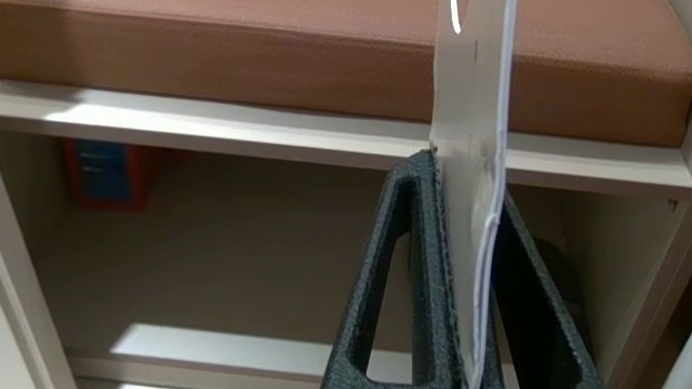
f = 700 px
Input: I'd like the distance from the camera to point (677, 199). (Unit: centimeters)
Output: 63.0
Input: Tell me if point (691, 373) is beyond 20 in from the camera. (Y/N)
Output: Y.
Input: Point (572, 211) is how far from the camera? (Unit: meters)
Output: 1.025
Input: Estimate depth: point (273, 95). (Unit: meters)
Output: 0.678
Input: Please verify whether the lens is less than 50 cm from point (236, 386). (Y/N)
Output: N.
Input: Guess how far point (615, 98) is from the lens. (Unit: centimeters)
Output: 63.6
